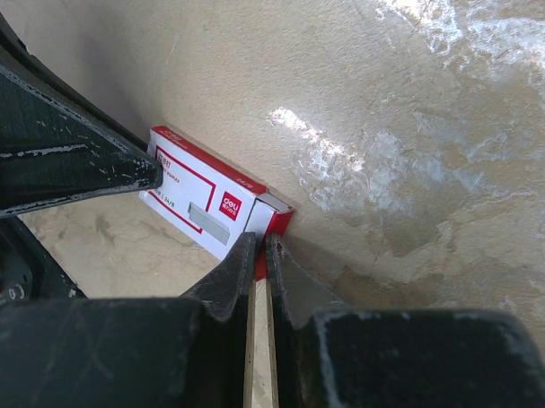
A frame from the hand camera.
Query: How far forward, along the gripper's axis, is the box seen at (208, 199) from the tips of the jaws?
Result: Something like 0.8 inches.
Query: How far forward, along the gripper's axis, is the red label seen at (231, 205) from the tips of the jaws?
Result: Something like 0.5 inches.
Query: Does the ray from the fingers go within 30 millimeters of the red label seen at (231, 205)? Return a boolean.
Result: true
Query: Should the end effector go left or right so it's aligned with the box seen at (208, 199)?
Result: left
